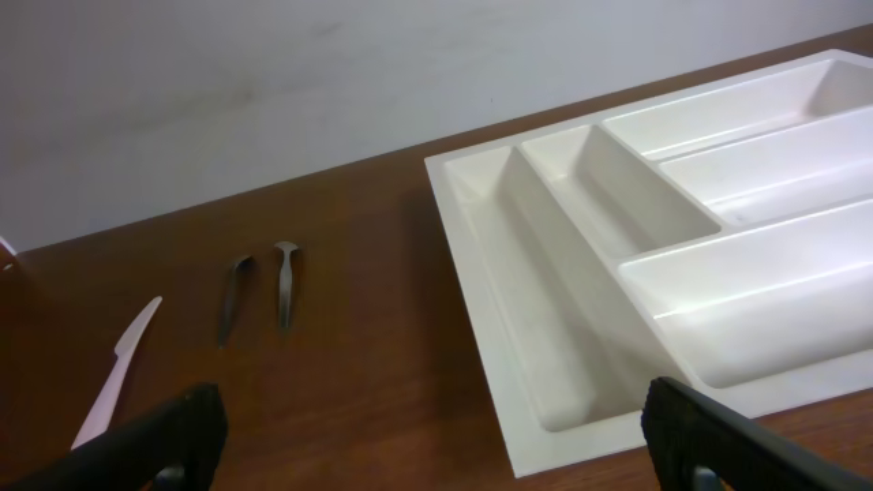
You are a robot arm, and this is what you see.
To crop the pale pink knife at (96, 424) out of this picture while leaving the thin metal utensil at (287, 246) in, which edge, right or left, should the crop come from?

left

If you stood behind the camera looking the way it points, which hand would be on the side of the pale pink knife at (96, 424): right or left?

left

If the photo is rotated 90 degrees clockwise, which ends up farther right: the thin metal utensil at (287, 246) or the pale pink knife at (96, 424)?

the thin metal utensil

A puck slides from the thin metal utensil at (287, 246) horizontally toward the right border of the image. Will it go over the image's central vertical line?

yes

